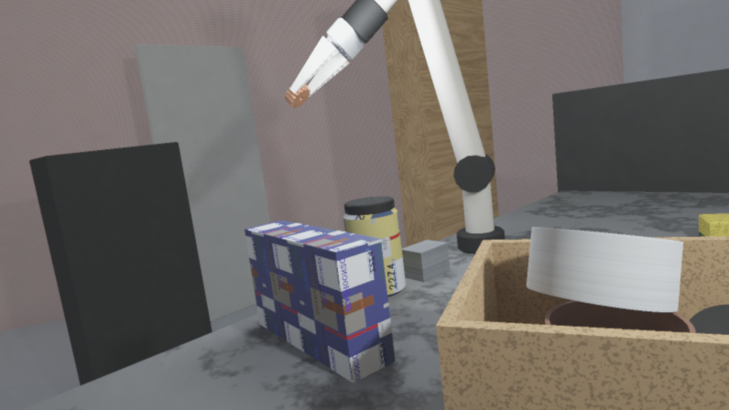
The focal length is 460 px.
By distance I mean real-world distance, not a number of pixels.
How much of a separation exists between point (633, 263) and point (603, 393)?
0.309ft

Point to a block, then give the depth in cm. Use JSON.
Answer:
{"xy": [426, 260], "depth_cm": 72.0}

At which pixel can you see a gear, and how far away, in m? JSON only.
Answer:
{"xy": [298, 96], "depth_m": 0.916}

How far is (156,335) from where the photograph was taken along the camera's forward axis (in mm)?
1493

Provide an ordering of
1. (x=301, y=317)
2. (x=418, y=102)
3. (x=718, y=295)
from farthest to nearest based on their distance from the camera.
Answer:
(x=418, y=102) → (x=301, y=317) → (x=718, y=295)

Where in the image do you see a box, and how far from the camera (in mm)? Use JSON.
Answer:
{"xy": [323, 294], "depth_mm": 468}

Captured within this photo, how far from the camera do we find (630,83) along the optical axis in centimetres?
116.5

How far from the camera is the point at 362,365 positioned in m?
0.46

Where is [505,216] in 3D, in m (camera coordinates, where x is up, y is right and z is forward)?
(-0.027, 0.339, 1.104)

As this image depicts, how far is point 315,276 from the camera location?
0.47m

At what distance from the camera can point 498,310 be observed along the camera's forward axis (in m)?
0.46

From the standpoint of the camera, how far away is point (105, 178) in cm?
137.3

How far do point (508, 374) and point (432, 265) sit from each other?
458 millimetres

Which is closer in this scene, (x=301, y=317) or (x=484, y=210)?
(x=301, y=317)

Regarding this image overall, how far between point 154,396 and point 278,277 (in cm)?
17.7

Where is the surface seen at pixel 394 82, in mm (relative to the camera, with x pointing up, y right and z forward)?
(431, 105, 1612)

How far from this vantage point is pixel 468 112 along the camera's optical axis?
31.99 inches

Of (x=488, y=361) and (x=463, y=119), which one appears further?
(x=463, y=119)

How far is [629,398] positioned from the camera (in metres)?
0.25

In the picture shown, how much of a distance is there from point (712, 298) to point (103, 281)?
147.4cm
